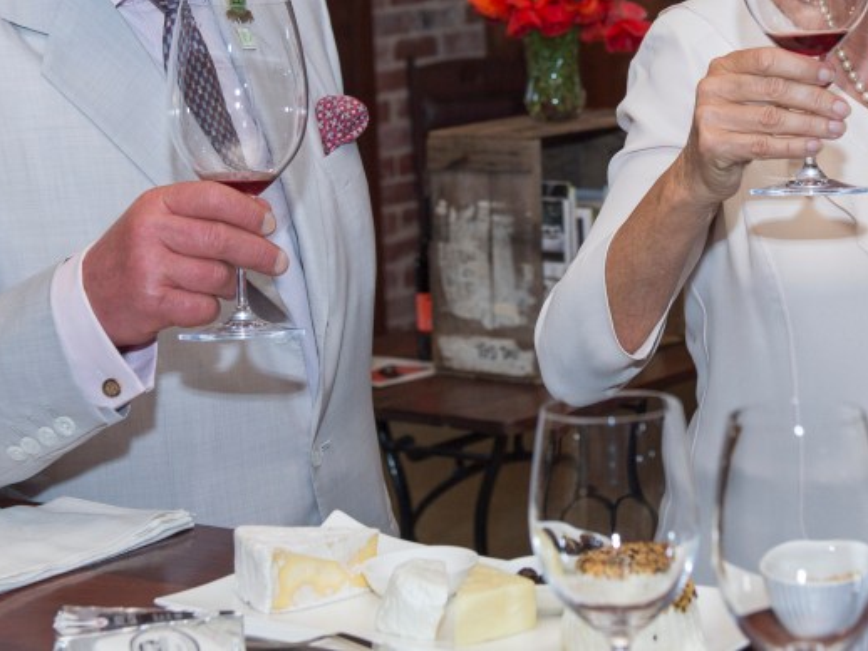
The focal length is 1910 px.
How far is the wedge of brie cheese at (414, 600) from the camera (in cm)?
125.9
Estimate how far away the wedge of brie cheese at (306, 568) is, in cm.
134.4
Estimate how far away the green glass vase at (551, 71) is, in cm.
339.3
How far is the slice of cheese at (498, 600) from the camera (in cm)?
125.3
